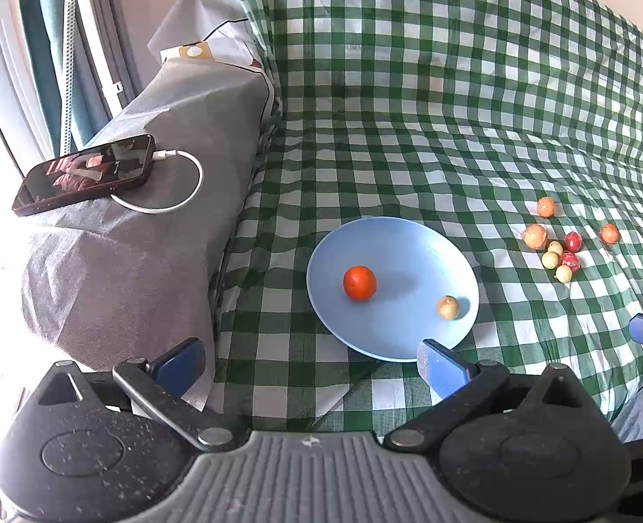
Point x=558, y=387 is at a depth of 7.6 centimetres.
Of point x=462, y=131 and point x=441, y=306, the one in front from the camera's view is point x=441, y=306.
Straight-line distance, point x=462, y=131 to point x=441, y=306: 46.0 centimetres.
